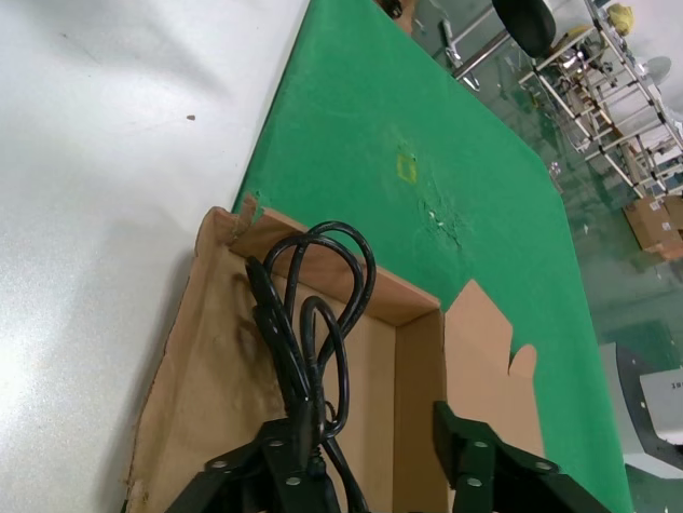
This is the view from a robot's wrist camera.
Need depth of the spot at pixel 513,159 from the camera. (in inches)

Around 29.4 in

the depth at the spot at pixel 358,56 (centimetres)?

Around 54.4 cm

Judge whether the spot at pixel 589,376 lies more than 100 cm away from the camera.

No

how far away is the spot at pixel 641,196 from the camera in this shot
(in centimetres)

Around 462.2 cm

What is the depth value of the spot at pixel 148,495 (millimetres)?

Around 189 mm

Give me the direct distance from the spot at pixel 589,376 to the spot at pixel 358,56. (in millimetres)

Around 547 mm

